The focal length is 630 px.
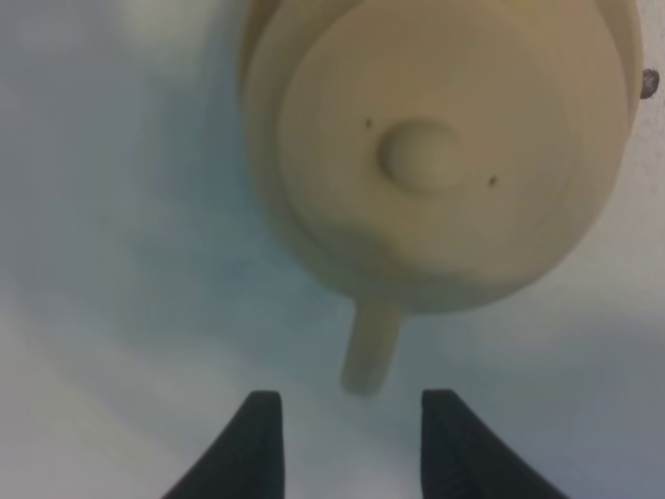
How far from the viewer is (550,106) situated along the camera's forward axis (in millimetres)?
127

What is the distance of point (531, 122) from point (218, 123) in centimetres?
9.7

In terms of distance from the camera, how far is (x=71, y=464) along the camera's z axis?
0.26 meters

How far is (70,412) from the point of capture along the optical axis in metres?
0.25

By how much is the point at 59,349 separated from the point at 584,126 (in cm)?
19.5

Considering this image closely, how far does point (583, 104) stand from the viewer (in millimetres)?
131

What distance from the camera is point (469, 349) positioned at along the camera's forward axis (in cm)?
21.7

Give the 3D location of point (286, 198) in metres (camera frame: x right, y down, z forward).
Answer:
(-0.010, -0.011, 0.140)

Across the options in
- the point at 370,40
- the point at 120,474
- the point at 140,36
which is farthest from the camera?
the point at 120,474

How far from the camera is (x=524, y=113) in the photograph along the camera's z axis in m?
0.13

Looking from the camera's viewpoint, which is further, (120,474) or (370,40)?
(120,474)

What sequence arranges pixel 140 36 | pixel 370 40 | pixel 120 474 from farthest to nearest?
pixel 120 474
pixel 140 36
pixel 370 40

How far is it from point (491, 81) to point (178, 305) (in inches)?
5.44

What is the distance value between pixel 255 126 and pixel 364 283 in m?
0.04

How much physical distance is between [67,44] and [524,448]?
20.2 centimetres

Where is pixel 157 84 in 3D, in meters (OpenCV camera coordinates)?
(-0.051, -0.048, 0.188)

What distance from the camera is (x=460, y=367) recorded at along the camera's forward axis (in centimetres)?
21.9

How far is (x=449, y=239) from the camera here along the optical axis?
0.13m

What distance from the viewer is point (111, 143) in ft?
0.65

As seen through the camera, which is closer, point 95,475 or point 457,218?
point 457,218

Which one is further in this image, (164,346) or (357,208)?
(164,346)

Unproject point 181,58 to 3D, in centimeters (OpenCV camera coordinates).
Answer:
(-4.3, -5.4, 18.3)

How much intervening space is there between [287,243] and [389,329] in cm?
3.3
